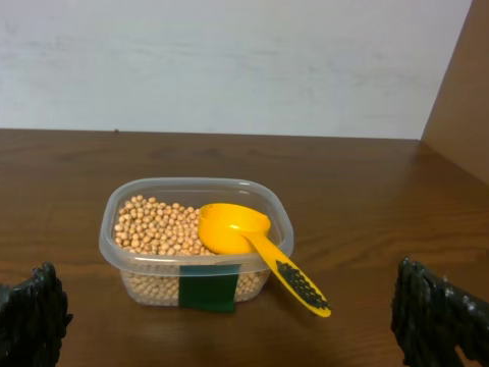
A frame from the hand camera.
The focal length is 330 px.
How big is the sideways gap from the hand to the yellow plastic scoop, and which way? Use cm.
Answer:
0.8 cm to the right
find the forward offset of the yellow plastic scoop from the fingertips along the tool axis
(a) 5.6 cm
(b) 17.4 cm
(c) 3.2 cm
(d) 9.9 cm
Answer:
b
